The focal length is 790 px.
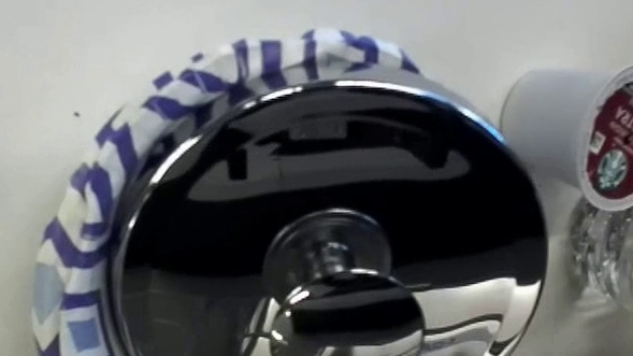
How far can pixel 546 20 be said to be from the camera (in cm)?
30.2

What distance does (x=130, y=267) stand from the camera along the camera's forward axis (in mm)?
198

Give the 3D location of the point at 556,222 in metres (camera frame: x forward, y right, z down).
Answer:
(0.331, 0.100, 0.019)

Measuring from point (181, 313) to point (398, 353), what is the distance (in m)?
0.06

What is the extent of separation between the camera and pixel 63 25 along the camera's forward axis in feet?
0.72

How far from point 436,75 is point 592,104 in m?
0.05

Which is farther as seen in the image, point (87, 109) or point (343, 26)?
point (343, 26)

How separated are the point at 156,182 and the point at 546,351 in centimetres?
22.7

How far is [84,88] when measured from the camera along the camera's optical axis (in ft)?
0.75

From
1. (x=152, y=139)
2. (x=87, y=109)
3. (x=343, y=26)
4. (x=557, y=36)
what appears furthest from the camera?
(x=557, y=36)

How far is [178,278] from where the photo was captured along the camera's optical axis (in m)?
0.20

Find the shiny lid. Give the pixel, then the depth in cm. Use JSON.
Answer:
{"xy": [329, 253], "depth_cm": 21.3}

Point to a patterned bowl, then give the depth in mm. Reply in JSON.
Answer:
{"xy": [78, 244], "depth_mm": 196}

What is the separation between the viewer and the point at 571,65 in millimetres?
314

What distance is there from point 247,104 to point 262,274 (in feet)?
0.15

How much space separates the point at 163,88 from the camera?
0.650ft

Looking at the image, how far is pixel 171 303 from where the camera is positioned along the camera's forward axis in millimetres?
206

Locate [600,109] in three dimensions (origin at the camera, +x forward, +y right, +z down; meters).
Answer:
(0.268, 0.094, -0.023)

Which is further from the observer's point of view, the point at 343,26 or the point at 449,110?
the point at 343,26
